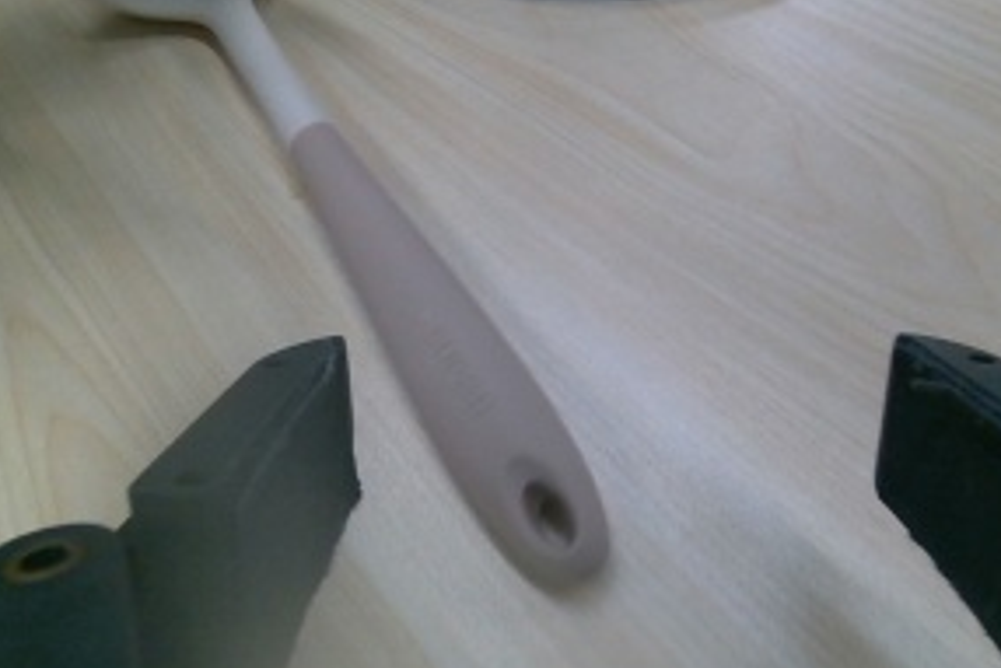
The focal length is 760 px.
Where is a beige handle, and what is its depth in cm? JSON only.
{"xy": [505, 449], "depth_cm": 14.9}
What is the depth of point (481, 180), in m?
0.201
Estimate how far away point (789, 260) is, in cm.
17.1
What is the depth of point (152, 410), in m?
0.177
